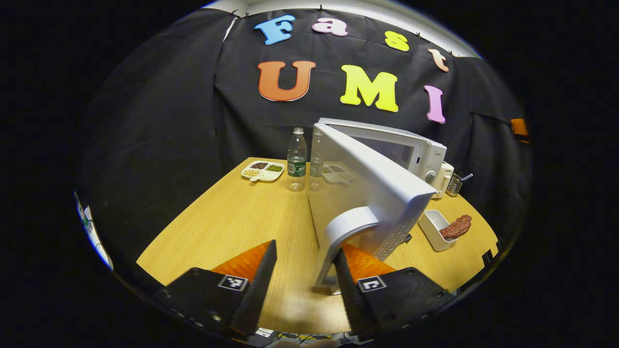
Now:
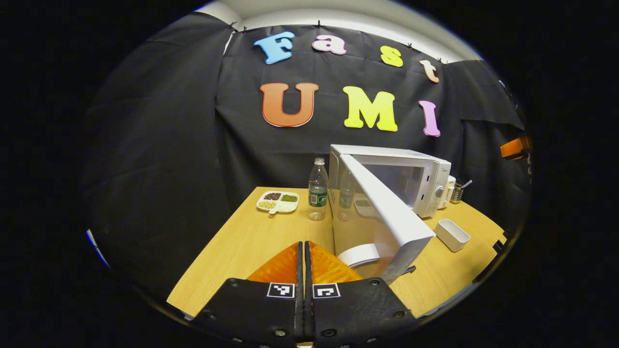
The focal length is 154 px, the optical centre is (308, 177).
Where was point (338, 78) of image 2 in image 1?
[337, 57]
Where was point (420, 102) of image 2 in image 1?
[426, 87]
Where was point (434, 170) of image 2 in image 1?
[425, 152]
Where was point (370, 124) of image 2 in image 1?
[368, 103]
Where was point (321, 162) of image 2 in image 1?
[300, 131]
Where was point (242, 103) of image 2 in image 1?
[239, 79]
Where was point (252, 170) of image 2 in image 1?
[246, 141]
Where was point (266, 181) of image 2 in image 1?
[258, 152]
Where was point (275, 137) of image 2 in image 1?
[269, 110]
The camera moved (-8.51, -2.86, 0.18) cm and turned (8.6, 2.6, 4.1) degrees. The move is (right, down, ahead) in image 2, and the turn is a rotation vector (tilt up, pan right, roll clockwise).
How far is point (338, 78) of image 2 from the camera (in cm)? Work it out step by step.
Match in image 1: (337, 57)
Lens distortion: too large to triangulate
Depth ~ 67.4 cm
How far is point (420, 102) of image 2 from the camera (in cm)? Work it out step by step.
Match in image 1: (426, 87)
Lens distortion: too large to triangulate
Depth ~ 69.2 cm
